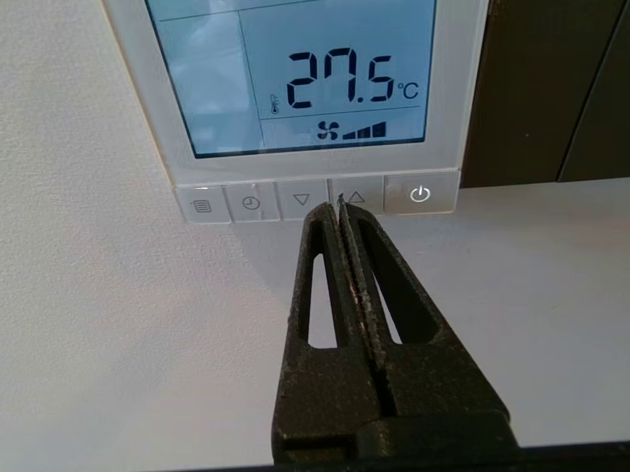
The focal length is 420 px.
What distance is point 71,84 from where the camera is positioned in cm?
11.9

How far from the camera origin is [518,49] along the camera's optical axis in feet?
0.333

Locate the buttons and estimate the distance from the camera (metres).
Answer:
(317, 200), 0.126 metres

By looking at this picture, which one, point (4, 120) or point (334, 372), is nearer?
point (334, 372)

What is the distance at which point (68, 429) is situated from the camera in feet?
0.886

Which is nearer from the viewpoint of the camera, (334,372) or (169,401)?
(334,372)

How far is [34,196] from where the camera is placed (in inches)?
5.68

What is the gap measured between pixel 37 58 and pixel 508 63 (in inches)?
4.92

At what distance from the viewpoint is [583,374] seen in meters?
0.213

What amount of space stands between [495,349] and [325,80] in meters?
0.154

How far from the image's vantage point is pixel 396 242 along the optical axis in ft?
0.517

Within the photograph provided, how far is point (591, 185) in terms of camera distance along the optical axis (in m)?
0.141

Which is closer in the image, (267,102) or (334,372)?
(334,372)

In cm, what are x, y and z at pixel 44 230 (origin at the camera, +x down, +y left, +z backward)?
(-0.2, 10.4, -15.5)

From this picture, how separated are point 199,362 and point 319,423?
163mm

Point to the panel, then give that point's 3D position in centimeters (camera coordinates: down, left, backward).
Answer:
(312, 86), at (-3.6, 0.1, -10.4)

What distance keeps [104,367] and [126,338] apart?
3.4cm

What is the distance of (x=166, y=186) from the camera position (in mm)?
142

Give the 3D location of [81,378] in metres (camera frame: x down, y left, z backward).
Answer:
(0.080, 0.131, -0.226)
